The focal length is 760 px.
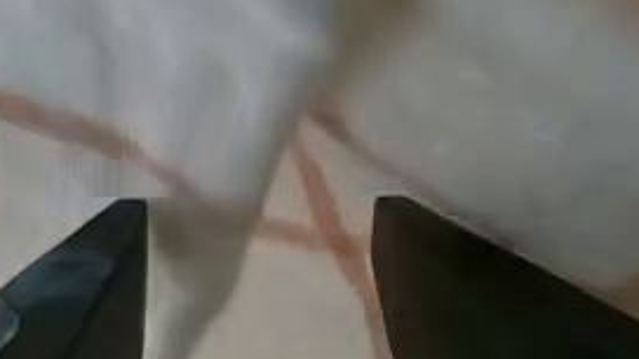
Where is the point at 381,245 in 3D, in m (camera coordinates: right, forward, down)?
(0.008, 0.110, 0.009)

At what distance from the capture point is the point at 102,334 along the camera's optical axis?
3.07 inches

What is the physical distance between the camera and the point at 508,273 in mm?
89

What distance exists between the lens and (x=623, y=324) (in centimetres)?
7.9

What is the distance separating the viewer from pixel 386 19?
115 mm

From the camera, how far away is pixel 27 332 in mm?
66

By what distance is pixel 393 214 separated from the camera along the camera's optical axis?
10.8 centimetres

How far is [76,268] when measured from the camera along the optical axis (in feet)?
0.266

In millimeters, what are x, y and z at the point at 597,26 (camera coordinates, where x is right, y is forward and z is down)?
(37, 108, -21)

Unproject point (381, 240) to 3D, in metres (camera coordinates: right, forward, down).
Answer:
(0.008, 0.110, 0.008)

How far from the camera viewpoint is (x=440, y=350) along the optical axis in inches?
3.62

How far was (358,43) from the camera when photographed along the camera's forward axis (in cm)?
11.6
